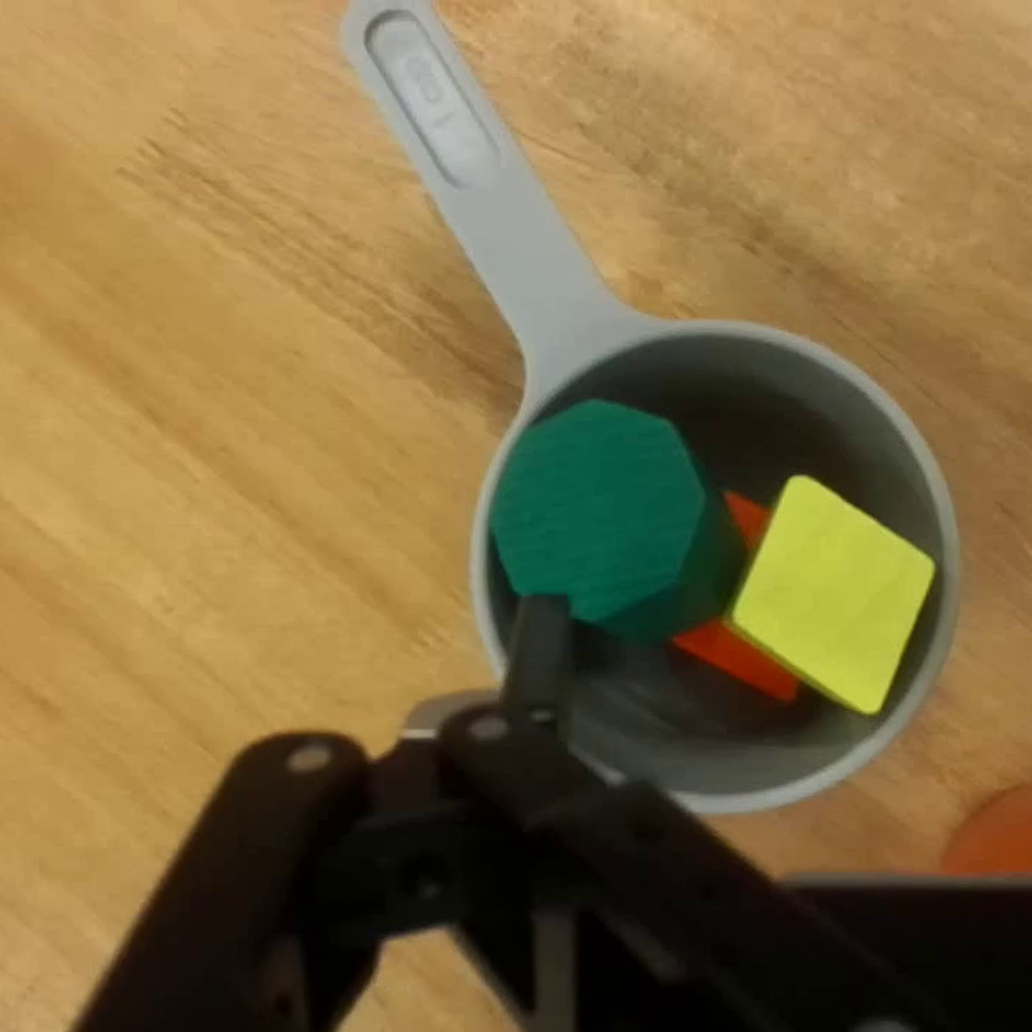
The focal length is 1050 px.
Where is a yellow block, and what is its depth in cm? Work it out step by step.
Location: (839, 578)
Edge pixels: (796, 671), (872, 518)
Span in pixels = √((872 - 796)² + (671 - 518)²) = 171 px
Actual span ≈ 2.9 cm
Distance from the camera = focal length × actual span / span in pixels = 1050 × 2.9 / 171 = 17.8 cm
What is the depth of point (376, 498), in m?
0.25
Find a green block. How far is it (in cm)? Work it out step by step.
Location: (617, 535)
Edge pixels: (581, 620), (664, 420)
Span in pixels = √((664 - 581)² + (620 - 420)²) = 217 px
Actual span ≈ 3.7 cm
Distance from the camera = focal length × actual span / span in pixels = 1050 × 3.7 / 217 = 17.9 cm
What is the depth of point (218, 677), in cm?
24.5
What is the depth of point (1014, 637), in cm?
23.9
